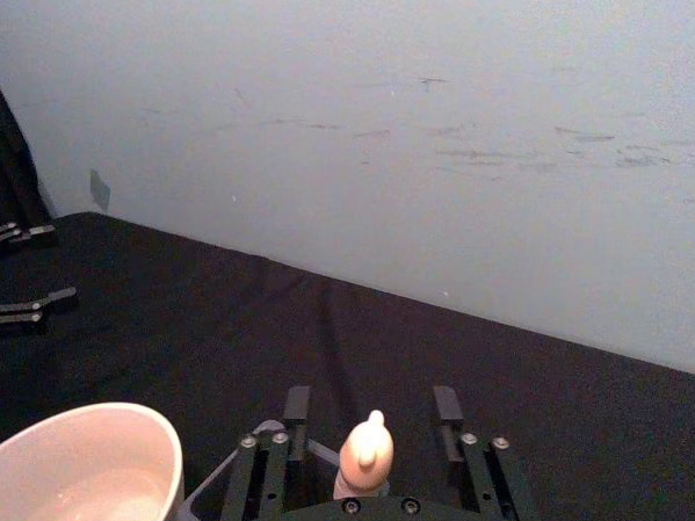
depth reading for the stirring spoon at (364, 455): 0.141 metres
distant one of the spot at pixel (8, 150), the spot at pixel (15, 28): The spot at pixel (8, 150)
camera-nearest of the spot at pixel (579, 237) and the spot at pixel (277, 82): The spot at pixel (579, 237)
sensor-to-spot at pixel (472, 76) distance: 0.351 metres
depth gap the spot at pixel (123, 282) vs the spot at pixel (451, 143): 0.194 metres
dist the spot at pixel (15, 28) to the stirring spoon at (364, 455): 0.845 metres
